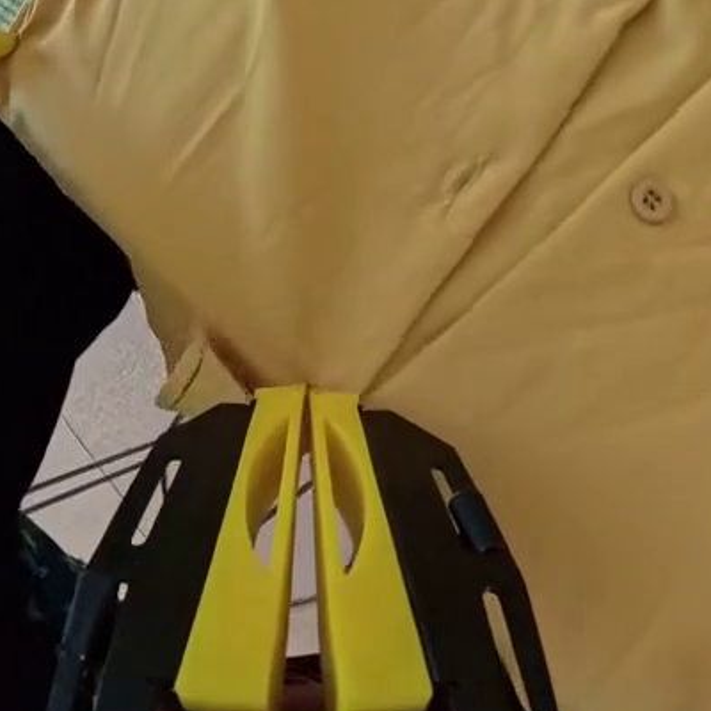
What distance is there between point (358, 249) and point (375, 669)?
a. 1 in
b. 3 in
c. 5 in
c. 5 in

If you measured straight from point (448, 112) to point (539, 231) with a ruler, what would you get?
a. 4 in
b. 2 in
b. 2 in

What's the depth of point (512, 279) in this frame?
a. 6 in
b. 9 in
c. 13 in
a. 6 in

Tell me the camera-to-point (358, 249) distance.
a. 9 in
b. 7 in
b. 7 in

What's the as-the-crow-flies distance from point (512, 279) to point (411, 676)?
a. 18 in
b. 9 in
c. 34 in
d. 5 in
d. 5 in

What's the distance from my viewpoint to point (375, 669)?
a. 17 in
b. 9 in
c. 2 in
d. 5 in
c. 2 in

